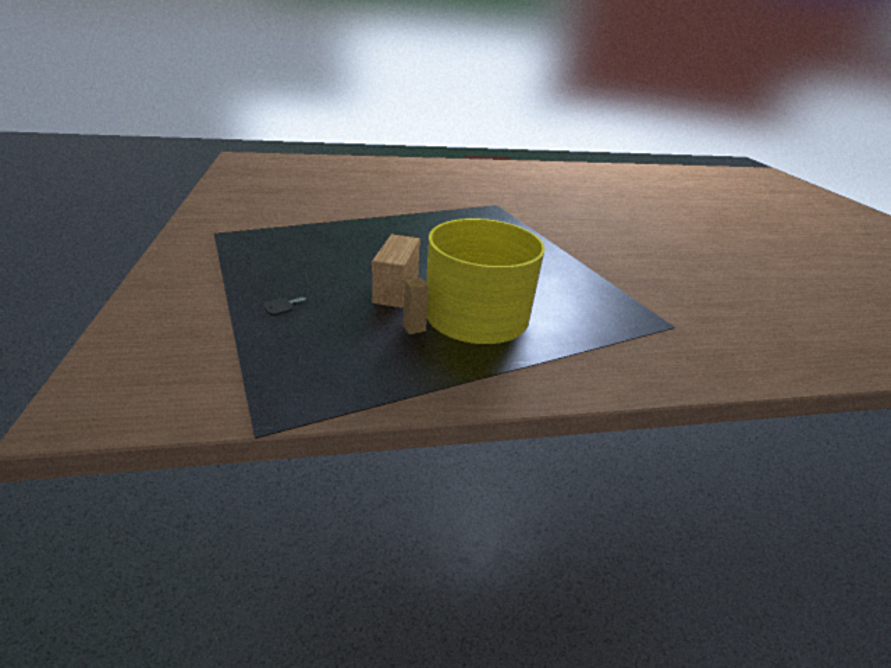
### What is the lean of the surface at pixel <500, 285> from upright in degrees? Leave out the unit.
0

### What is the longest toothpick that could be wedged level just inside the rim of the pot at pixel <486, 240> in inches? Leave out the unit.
4.7

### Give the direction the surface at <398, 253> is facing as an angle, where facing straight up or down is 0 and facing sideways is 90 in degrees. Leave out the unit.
1

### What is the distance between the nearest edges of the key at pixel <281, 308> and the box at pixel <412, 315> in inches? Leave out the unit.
4.9

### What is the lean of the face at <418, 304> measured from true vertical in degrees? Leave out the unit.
0

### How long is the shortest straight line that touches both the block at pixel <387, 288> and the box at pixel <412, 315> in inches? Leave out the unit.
1.4

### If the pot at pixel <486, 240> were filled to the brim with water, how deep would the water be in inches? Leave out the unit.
3.3

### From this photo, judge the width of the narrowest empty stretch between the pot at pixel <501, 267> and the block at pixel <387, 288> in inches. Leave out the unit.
1.0

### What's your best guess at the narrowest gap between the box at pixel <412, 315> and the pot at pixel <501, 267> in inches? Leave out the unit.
0.4

